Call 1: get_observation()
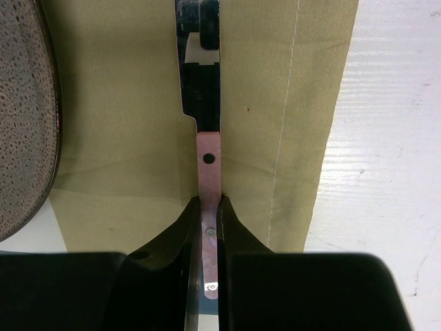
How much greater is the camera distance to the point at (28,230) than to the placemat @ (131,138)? Approximately 0.034m.
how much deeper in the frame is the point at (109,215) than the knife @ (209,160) Approximately 0.031m.
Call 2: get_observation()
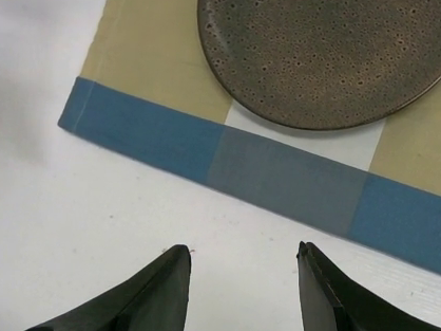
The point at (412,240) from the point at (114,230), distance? Approximately 0.282m.
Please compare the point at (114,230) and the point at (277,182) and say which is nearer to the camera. The point at (277,182).
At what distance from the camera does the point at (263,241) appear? Approximately 0.366m.
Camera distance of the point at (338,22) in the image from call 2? Approximately 0.362m.
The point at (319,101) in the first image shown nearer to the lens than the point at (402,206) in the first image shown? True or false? True.
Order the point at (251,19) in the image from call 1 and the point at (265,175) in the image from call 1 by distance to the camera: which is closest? The point at (251,19) in the image from call 1.
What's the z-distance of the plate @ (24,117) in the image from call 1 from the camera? Approximately 0.122m.
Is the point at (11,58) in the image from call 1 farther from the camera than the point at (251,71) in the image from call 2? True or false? False.
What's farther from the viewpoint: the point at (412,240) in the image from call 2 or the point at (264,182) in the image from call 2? The point at (264,182) in the image from call 2.
